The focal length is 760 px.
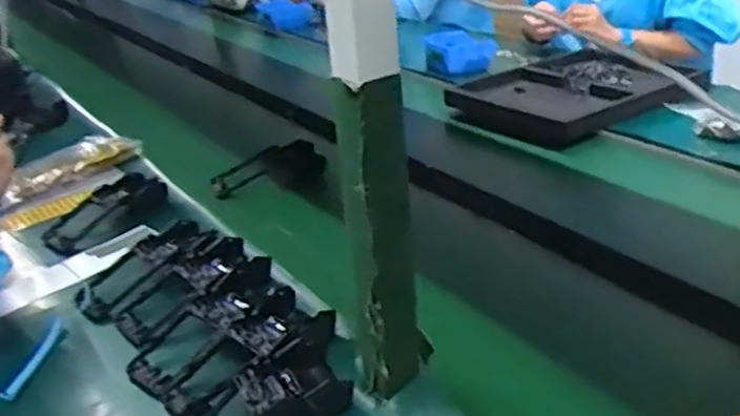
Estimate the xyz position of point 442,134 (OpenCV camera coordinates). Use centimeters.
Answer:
(13.5, -13.7, 143.1)

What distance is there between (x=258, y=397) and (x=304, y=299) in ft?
0.588

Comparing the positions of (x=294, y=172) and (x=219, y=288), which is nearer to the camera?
(x=219, y=288)

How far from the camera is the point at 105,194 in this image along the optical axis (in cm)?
116.6

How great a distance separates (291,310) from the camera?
2.733 feet

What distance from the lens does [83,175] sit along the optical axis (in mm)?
1302

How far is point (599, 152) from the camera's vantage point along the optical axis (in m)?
1.278

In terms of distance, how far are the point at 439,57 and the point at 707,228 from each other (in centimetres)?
75.2

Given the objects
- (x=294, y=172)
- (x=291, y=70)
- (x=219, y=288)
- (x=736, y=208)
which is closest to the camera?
(x=219, y=288)

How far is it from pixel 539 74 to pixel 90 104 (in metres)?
1.147

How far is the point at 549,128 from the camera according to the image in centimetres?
132.7

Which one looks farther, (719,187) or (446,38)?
(446,38)

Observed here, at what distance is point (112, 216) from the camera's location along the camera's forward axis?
115.1 cm

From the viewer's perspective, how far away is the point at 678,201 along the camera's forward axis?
1.173m

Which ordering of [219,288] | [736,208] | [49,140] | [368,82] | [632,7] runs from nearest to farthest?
[368,82], [219,288], [736,208], [49,140], [632,7]

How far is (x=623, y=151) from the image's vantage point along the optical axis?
125.9cm

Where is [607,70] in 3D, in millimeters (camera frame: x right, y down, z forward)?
(473, -274, 1524)

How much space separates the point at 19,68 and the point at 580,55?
4.197 ft

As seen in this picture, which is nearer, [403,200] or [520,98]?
[403,200]

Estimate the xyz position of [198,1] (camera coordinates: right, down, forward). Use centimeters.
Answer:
(-59.5, -71.5, 264.4)

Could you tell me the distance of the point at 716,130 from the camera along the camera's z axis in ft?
3.990

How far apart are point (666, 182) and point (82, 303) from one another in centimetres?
86.6
